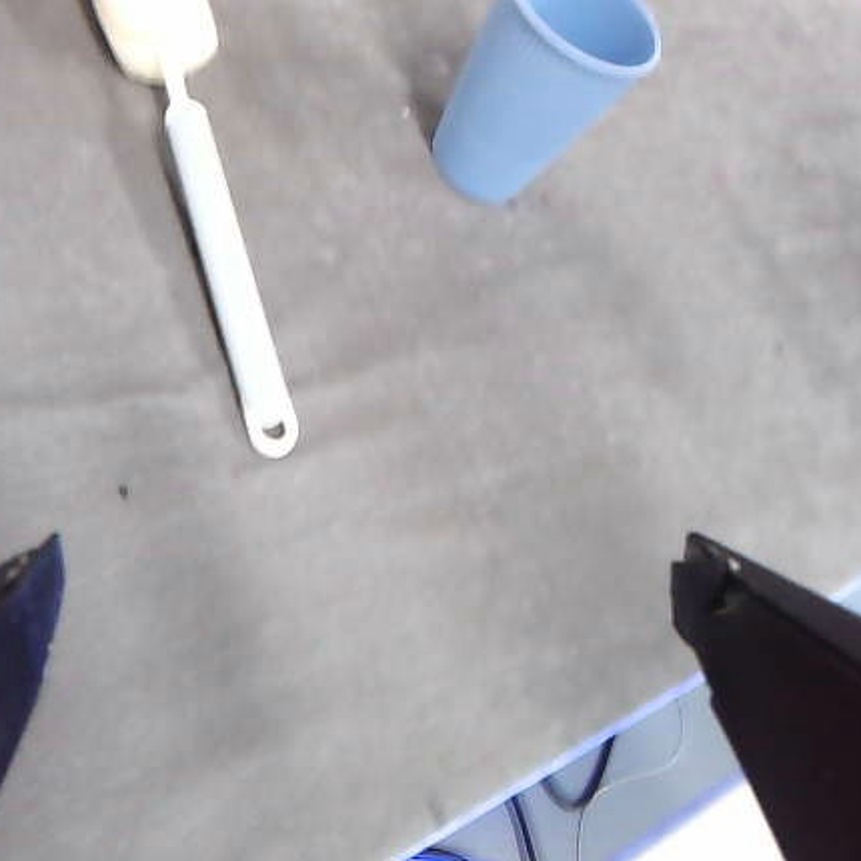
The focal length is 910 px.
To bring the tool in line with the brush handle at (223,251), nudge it left.
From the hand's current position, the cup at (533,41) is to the right.
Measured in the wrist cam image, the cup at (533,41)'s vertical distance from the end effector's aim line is 7.3 cm up.
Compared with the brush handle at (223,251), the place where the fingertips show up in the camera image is lower.
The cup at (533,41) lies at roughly 39.7 cm from the camera.
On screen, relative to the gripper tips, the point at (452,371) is higher.
